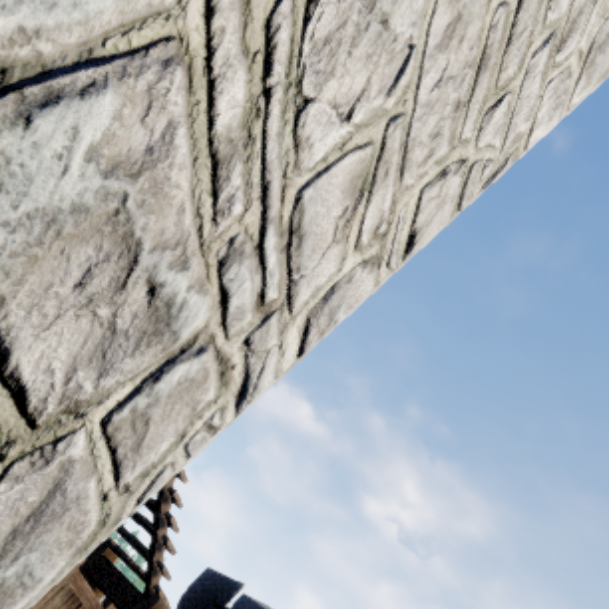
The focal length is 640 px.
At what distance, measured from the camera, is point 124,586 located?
365 inches

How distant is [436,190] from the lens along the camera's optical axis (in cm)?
364

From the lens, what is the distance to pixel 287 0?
187cm

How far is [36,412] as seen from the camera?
186 centimetres

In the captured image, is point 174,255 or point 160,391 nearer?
point 174,255

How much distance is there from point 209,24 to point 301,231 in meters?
1.10

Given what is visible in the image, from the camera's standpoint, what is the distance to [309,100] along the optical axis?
87.2 inches

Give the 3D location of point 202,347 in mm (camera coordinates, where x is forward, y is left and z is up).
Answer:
(2462, 412, -162)

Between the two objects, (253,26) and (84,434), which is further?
(84,434)

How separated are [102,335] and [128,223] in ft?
1.26

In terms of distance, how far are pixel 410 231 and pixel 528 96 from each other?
123 centimetres

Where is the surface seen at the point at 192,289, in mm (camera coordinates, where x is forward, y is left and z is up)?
(2209, 406, 57)

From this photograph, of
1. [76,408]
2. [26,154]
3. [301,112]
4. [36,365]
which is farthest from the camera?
[301,112]

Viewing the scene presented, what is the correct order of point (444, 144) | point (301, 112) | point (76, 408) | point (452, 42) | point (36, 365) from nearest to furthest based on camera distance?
1. point (36, 365)
2. point (76, 408)
3. point (301, 112)
4. point (452, 42)
5. point (444, 144)

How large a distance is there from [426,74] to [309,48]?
94cm

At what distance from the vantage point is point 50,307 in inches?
66.6

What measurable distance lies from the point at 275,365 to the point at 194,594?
20441 mm

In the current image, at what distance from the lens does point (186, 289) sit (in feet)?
7.15

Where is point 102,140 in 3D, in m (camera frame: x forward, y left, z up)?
(1.55, 0.52, 0.42)

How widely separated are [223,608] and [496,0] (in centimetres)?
2116

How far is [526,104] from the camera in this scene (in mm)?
4132

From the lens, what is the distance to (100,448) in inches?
88.3

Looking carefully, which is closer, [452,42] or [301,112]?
[301,112]
